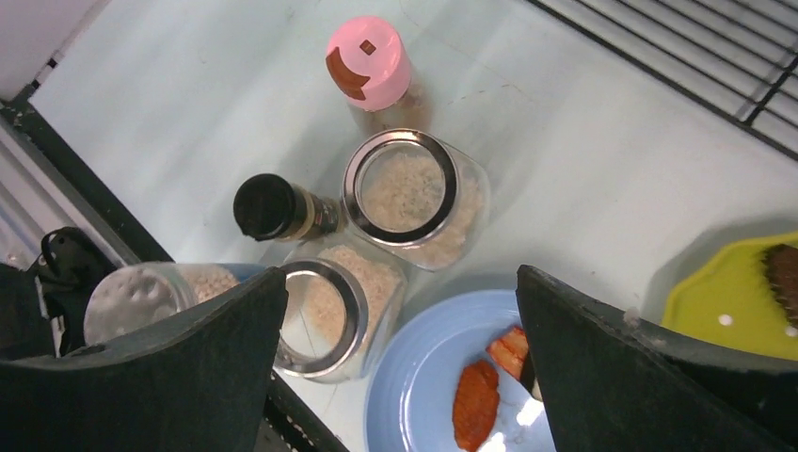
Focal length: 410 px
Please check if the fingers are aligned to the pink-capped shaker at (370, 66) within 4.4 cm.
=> yes
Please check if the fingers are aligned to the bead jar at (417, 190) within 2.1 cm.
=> no
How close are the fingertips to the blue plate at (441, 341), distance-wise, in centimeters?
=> approx. 18.1 cm
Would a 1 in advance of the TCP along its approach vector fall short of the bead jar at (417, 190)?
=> yes
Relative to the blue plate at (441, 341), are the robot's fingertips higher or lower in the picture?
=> higher
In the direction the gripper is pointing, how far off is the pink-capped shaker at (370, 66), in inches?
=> approx. 5.5 in
